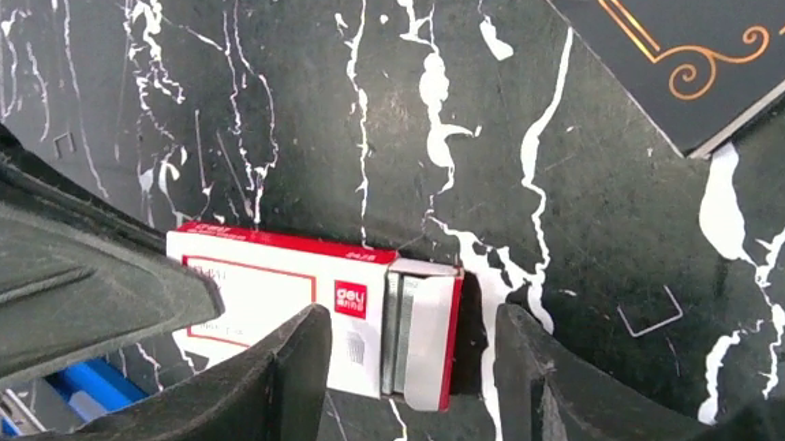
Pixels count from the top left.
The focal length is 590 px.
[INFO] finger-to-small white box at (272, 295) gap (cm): 4.2
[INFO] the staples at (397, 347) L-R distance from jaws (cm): 0.3 left
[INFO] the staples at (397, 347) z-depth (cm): 15.7
